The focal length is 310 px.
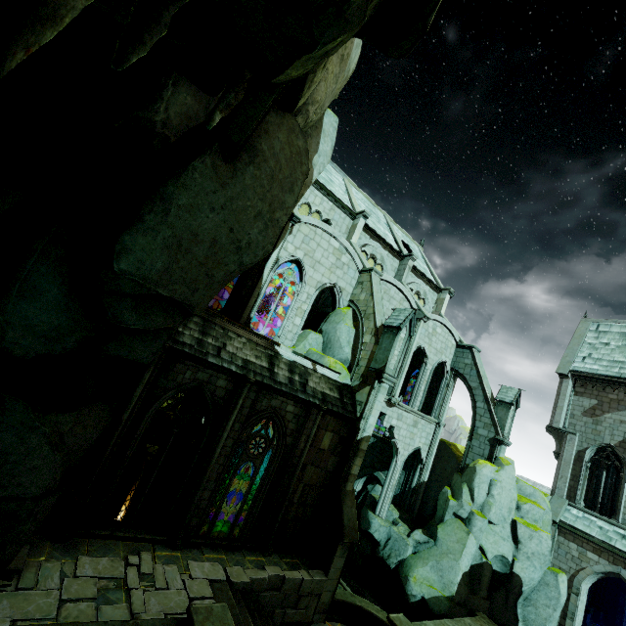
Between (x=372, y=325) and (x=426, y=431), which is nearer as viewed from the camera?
(x=372, y=325)

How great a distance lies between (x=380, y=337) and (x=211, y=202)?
34.3 feet

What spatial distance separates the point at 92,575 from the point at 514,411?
23.1m

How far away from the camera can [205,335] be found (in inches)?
439

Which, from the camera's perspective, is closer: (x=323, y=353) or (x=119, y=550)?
(x=119, y=550)

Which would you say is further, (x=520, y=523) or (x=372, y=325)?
(x=520, y=523)

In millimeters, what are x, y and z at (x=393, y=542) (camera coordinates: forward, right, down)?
(19328, 4983, 14164)

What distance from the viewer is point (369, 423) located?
1388cm

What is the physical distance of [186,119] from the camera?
6.99 meters

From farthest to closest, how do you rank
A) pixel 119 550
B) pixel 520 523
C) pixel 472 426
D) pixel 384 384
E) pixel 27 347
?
pixel 472 426 > pixel 520 523 > pixel 384 384 > pixel 119 550 > pixel 27 347

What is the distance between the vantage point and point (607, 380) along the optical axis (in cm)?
2125

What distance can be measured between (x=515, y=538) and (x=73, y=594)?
20809 mm

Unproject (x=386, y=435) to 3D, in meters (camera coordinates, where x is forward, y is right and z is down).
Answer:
(26.78, 6.32, 10.50)

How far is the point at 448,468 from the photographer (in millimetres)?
22594

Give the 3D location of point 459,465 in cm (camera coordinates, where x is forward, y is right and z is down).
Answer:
(2209, 1032, 1074)

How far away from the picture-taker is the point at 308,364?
14.1 meters

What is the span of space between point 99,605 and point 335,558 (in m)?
8.12

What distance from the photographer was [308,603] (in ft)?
37.5

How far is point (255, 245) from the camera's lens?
888cm

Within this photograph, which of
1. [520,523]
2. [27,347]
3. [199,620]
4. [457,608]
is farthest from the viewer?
[520,523]

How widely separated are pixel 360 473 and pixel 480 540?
10.8m

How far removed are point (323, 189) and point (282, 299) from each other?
15.4 meters

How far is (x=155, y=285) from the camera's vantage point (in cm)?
688
